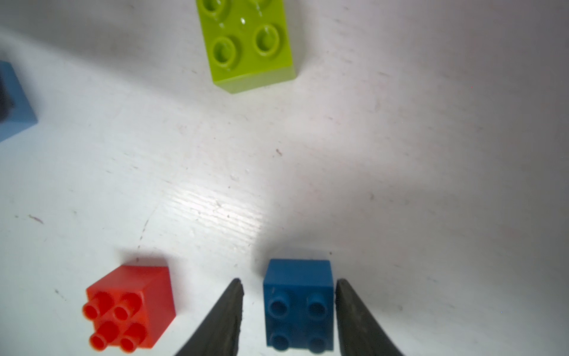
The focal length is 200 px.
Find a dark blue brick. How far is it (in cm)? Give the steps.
Pixel: (297, 283)
Edge pixels: (264, 306), (333, 306)
Apparent size = 333 - 264 = 69 px
Actual size ~ 3.0 cm
Distance = focal length * actual size / apparent size = 200 * 3.0 / 69 = 8.7 cm
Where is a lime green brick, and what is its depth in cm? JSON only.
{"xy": [244, 26], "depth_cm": 7.5}
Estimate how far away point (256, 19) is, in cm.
7.4
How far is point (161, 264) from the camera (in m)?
0.116
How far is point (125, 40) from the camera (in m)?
0.096
